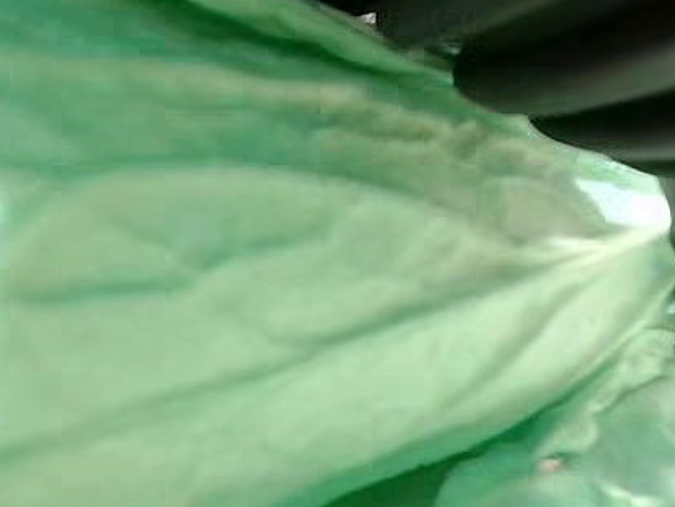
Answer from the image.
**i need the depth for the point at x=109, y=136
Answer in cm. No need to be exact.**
8 centimetres.

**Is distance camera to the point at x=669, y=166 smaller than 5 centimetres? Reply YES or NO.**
NO.

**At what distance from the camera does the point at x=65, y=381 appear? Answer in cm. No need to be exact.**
7 centimetres.

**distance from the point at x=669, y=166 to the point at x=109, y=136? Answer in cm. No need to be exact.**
9 centimetres.

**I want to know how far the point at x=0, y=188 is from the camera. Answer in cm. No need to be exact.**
7 centimetres.

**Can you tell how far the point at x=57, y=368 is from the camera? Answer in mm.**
69 millimetres.

